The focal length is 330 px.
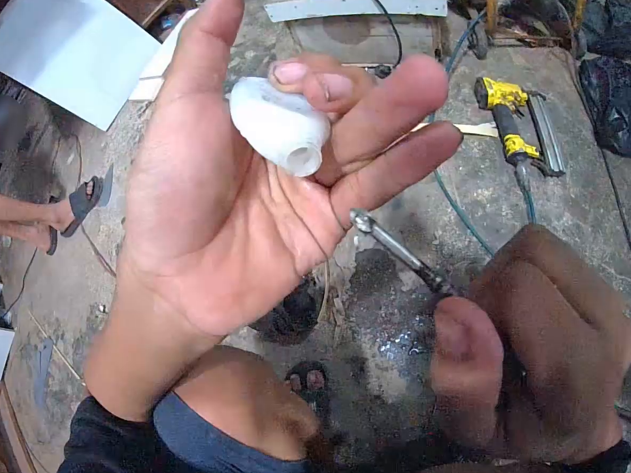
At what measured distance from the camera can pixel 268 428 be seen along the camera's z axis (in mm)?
234

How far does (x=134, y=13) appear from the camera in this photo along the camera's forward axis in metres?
0.98

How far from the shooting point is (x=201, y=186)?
0.10m

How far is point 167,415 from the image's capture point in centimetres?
21.0

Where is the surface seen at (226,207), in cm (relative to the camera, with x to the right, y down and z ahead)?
(-3.2, -1.1, 11.5)

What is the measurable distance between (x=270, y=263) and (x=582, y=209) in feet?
2.26

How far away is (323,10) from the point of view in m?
0.57

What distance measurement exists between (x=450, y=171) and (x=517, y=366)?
1.903 feet

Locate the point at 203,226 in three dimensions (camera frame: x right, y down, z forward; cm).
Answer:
(-3.7, -0.4, 10.4)

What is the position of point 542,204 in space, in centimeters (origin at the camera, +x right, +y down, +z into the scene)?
(45.7, -7.3, 53.9)

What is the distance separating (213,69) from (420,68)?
0.75 m

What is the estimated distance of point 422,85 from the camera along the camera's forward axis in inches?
27.50

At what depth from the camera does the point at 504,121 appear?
23.21 inches

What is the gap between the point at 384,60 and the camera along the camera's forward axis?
0.68 meters

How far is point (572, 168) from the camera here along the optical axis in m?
0.53
